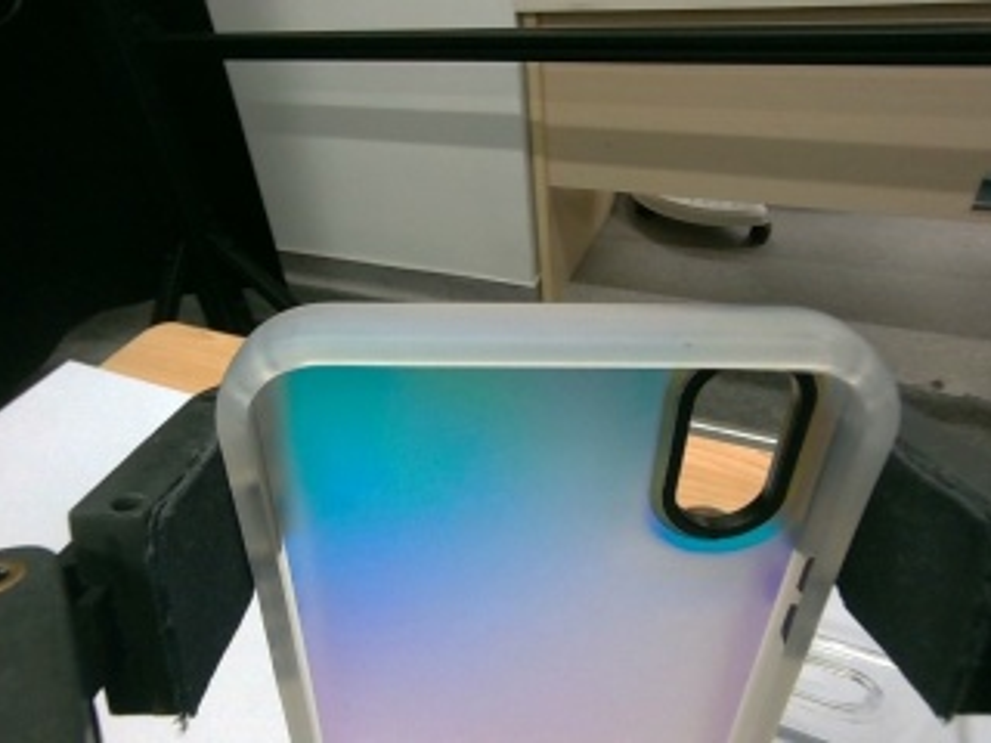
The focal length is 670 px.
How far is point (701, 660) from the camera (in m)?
0.088
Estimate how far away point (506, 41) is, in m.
0.983
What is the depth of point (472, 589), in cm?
8.2
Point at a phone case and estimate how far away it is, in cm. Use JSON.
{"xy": [497, 599], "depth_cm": 8.3}
